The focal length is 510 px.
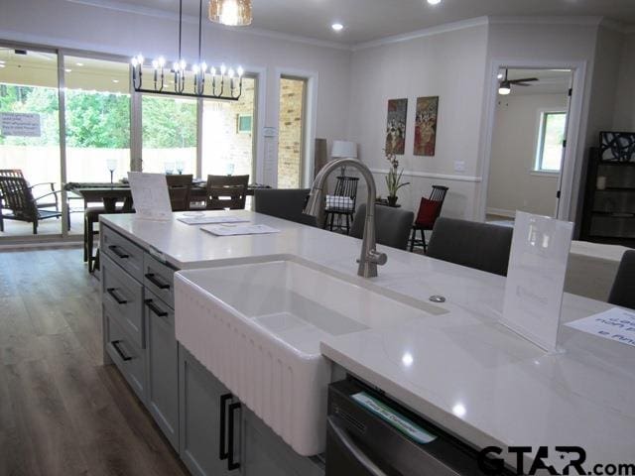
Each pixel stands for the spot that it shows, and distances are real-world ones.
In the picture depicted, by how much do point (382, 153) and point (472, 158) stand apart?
156cm

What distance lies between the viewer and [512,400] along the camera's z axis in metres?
0.86

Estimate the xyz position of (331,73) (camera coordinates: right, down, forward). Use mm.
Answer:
(212, -2422, 7582)

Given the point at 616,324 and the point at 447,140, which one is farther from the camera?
the point at 447,140

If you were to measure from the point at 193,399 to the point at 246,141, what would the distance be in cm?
583

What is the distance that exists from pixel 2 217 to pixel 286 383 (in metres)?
6.01

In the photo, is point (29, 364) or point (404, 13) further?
point (404, 13)

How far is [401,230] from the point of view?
255 centimetres

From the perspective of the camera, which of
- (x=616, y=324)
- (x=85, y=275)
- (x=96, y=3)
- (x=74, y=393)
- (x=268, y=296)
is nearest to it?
(x=616, y=324)

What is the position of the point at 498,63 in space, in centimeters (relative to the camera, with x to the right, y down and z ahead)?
(205, -197, 581)

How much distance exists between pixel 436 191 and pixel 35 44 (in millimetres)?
4896

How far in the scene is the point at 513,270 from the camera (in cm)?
124

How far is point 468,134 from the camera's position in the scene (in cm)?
610

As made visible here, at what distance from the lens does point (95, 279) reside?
15.3ft

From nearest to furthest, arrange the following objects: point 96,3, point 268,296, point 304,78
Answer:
point 268,296
point 96,3
point 304,78

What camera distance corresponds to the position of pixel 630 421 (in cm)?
80

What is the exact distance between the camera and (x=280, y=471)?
51.1 inches

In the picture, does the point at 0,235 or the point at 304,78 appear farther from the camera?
the point at 304,78

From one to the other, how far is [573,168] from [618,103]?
101 cm

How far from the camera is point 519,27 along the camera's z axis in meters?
5.73

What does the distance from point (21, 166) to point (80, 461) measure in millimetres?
4905

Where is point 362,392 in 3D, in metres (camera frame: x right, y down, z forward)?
(0.09, 0.29, 0.97)

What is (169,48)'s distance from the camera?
20.5 feet
